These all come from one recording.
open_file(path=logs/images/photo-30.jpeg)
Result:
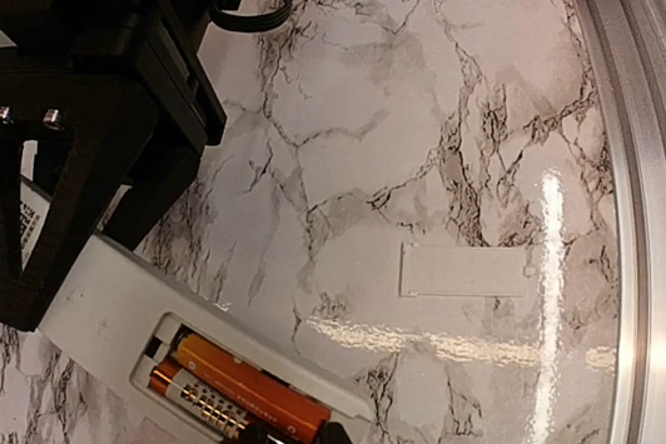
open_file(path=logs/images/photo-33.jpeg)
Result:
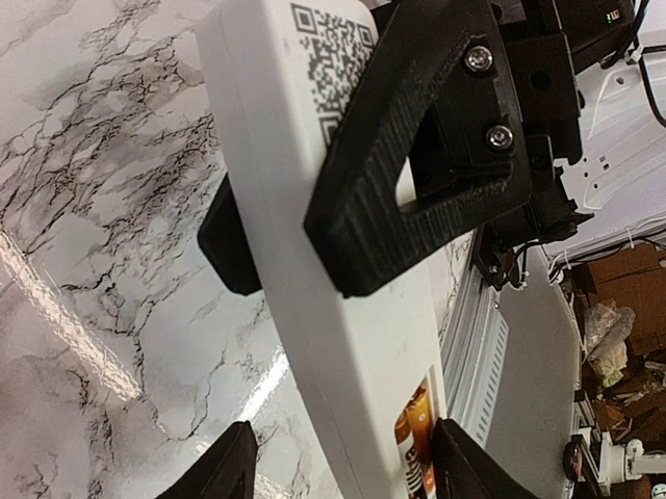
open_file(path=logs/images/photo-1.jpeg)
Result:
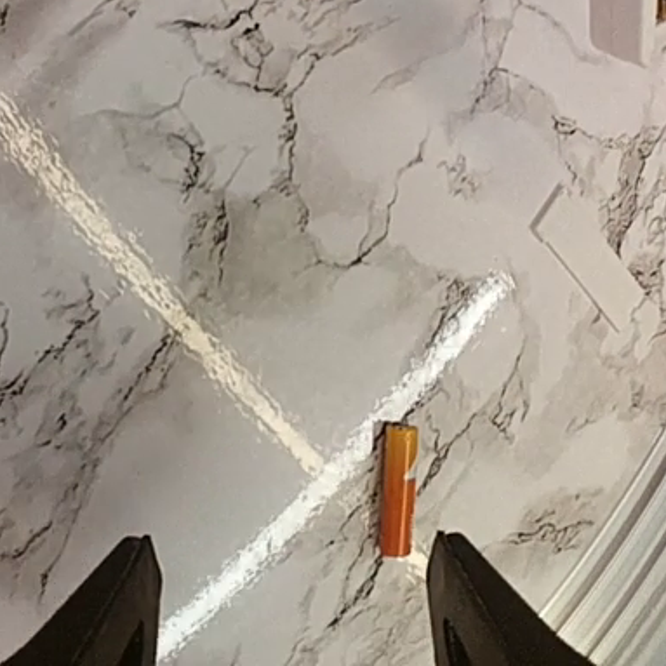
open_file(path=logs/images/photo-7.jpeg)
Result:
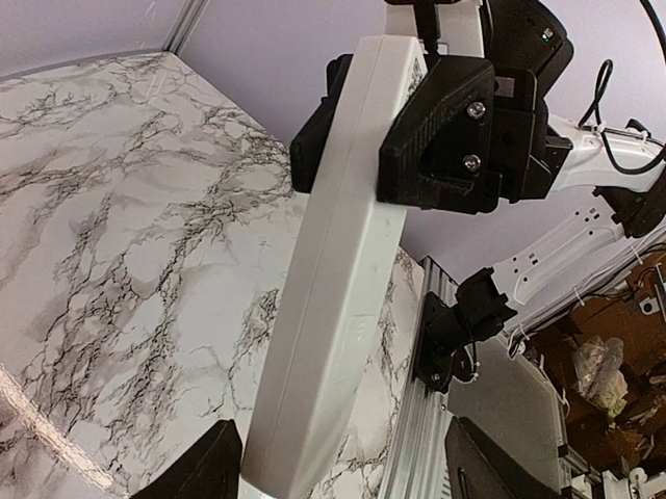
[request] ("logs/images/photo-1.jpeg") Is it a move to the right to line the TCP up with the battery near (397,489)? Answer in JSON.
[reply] {"result": true}
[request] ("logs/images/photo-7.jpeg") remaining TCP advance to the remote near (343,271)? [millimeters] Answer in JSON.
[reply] {"result_mm": 16}
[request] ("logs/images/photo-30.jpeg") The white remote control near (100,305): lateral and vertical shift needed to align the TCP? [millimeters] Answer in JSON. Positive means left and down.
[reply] {"left_mm": 54, "down_mm": -20}
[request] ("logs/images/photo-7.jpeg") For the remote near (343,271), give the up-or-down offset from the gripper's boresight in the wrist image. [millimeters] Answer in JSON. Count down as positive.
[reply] {"down_mm": -47}
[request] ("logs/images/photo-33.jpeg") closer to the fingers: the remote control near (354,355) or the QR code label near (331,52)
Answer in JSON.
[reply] {"result": "remote control"}
